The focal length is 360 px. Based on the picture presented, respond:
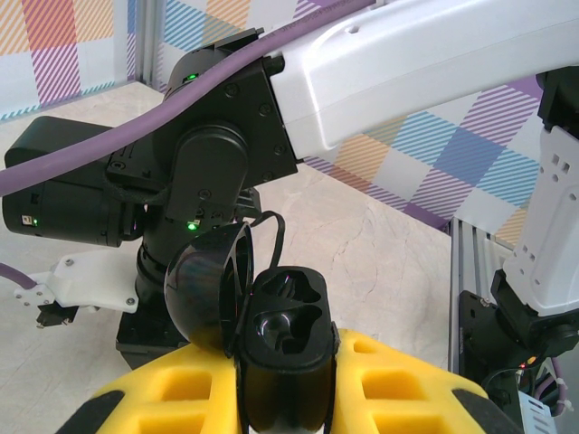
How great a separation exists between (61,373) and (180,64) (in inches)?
11.14

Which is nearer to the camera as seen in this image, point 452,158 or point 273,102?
point 273,102

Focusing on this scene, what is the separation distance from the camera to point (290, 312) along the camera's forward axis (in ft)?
0.27

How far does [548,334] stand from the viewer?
367 millimetres

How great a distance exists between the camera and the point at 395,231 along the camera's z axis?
0.62 meters

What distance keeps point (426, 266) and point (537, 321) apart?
21.3cm

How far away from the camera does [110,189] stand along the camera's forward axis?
0.622ft

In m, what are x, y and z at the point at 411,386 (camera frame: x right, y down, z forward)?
(0.023, 0.031, 0.065)

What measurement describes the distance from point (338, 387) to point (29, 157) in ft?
0.62

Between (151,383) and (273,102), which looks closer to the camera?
(151,383)

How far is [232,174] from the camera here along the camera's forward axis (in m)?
0.17

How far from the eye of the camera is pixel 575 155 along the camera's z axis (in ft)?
0.79

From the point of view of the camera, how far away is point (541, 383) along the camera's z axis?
457mm

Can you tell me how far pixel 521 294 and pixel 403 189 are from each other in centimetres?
38.7

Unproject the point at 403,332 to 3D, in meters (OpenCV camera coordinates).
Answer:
(0.154, 0.147, 0.455)

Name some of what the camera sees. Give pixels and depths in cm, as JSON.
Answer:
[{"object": "open black charging case", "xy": [282, 339], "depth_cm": 8.0}]

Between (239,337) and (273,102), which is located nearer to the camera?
(239,337)

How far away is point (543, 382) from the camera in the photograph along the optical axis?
0.46 meters
